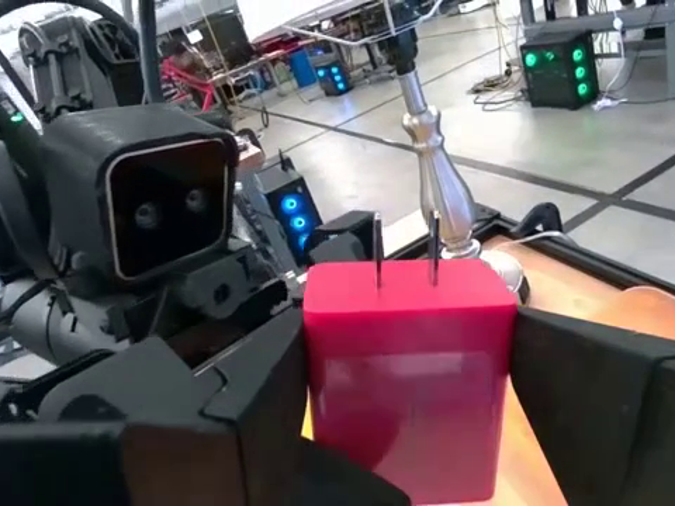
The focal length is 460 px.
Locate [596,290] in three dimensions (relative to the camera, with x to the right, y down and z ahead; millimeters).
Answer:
(295, 42, 496)

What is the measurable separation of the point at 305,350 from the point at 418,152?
0.405 meters

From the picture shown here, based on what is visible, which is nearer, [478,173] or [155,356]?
[155,356]

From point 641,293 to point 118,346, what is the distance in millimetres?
416

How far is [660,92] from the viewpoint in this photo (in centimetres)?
281.0

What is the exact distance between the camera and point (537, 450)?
37.5 cm

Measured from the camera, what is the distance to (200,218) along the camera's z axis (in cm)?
16.3

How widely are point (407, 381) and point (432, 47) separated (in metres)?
6.449

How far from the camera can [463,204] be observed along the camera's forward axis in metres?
0.486

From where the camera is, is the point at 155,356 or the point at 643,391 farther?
the point at 155,356

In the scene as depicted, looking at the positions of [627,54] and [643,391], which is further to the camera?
[627,54]

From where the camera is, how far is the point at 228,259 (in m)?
0.170

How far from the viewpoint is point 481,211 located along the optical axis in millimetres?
702

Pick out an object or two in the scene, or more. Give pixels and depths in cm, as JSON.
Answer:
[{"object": "red plug block", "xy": [405, 373], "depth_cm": 9.8}]

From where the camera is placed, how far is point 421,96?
446 millimetres

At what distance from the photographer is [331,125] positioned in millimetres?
5156

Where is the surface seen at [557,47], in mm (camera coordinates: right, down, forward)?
(1546, -1445, 3069)

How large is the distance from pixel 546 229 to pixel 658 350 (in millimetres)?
598
